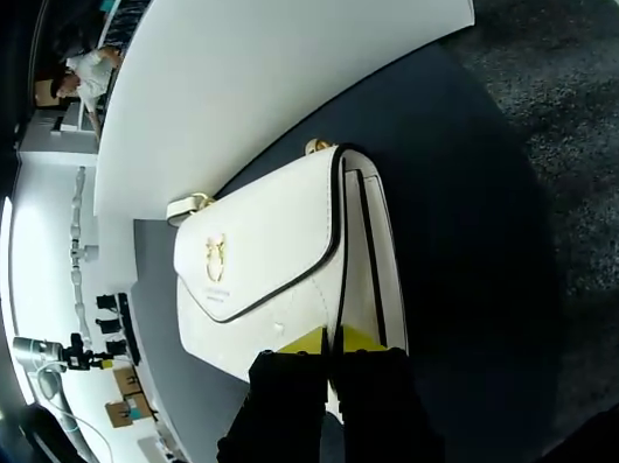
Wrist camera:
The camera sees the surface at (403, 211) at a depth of 5 inches.
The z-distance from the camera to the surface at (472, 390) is 4 inches.
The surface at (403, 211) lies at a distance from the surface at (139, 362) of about 91 inches.
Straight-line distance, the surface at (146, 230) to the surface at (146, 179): 18 inches.
